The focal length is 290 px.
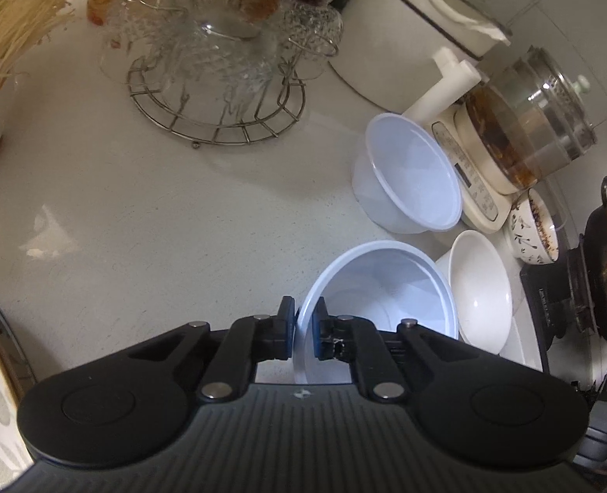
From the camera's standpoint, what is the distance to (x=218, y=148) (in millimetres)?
208

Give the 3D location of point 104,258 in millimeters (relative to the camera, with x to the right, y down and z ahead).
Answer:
(-121, 9, 149)

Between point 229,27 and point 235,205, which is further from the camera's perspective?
point 235,205

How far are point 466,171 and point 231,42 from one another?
290 millimetres

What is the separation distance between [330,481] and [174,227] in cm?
17.2

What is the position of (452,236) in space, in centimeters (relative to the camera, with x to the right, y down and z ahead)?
(16.9, -1.1, 30.2)

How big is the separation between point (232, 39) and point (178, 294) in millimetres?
152

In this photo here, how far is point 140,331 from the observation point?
14.7 centimetres

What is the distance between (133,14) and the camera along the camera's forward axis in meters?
0.11

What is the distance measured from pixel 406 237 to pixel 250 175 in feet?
0.51

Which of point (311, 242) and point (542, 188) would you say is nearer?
point (311, 242)

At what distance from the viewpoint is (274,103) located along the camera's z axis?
24.2cm

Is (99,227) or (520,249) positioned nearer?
(99,227)

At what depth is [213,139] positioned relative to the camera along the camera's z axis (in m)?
0.20

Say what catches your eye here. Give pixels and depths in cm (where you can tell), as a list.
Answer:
- black stove pot (600, 264)
- white ceramic bowl (480, 291): 26.9 cm
- patterned bowl (534, 229): 30.4 cm

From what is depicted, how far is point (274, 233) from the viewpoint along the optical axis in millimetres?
207

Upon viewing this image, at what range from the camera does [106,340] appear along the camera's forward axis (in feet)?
0.44

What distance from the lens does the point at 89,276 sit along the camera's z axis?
141 millimetres
